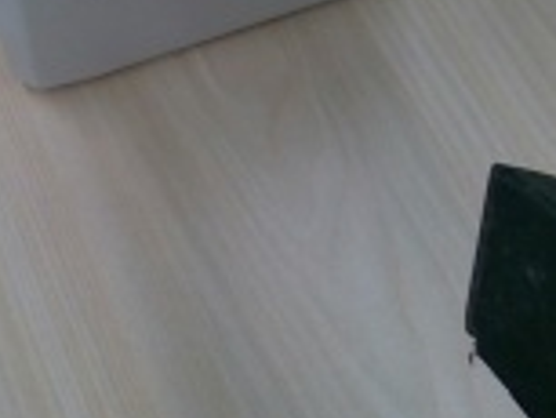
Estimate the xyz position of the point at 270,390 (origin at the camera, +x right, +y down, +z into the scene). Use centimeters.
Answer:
(-0.3, 5.5, 25.1)

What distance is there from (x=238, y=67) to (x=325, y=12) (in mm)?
41

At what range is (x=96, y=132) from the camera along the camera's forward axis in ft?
0.875

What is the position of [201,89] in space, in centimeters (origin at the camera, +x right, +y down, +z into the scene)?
(-2.7, -4.3, 27.9)

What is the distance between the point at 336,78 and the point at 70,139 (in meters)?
0.097

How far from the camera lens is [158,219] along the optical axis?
26.1cm

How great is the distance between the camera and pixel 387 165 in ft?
0.928

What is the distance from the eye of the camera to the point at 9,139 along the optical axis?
0.853 feet

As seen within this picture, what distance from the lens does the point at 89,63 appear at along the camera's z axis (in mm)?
255

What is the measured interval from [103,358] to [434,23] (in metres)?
0.171

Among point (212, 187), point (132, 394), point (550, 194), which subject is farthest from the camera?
point (212, 187)

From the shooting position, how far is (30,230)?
9.91 inches

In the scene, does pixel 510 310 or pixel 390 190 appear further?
pixel 390 190

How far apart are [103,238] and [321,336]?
76 mm

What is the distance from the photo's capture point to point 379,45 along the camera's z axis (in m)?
0.298

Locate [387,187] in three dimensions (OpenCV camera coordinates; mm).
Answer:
(35, -8, 281)

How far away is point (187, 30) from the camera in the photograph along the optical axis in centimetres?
26.5

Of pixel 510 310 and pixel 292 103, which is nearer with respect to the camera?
pixel 510 310

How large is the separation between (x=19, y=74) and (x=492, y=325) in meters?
0.193

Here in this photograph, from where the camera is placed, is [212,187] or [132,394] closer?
[132,394]

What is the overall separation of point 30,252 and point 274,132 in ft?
0.306

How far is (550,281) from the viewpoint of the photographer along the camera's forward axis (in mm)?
93

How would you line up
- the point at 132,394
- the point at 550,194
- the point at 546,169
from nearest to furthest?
the point at 550,194
the point at 132,394
the point at 546,169
